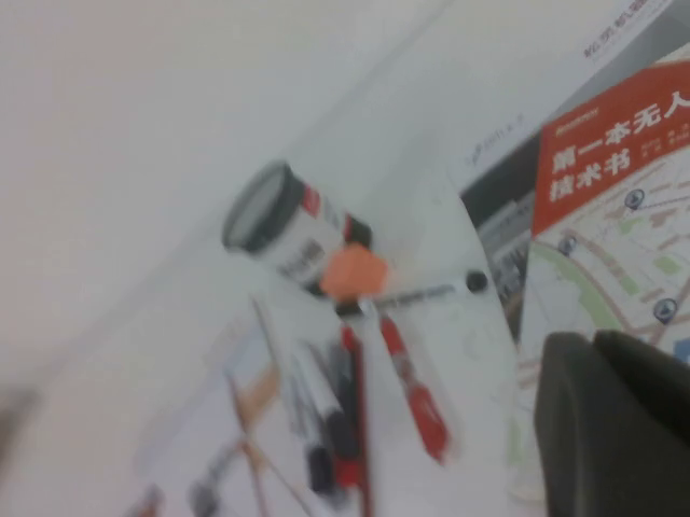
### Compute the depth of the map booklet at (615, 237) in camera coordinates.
~34.0 cm.

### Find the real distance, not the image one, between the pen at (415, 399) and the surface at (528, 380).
~10.0 cm.

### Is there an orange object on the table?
Yes, there is an orange object next to the white and black cylindrical container.

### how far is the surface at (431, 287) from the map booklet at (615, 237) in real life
~14.7 cm.

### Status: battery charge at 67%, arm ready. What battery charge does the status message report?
The status message reports a battery charge of 67%.

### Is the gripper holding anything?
No, the gripper does not appear to be holding anything.

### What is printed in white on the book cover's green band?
The band is red, with Chinese characters.

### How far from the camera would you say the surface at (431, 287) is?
~46.2 cm.

